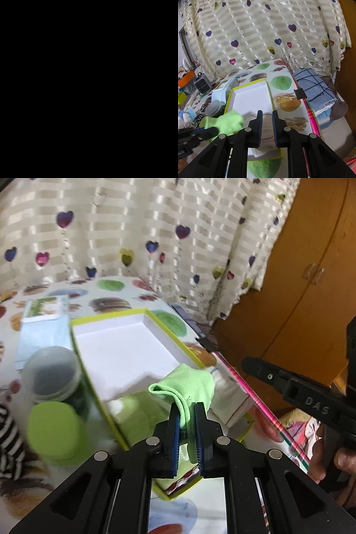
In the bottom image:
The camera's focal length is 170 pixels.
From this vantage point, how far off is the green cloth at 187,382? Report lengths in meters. The camera is 0.137 meters from the green cloth at 187,382.
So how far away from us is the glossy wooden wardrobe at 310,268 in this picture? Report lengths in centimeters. Its depth is about 54.7 centimeters.
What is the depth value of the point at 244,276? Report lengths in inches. Maybe 29.6 inches.
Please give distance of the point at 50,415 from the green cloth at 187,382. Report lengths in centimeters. Looks like 12.0 centimeters.
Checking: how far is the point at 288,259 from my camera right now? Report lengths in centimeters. Estimated at 62.1 centimeters.
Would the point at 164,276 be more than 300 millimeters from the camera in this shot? yes
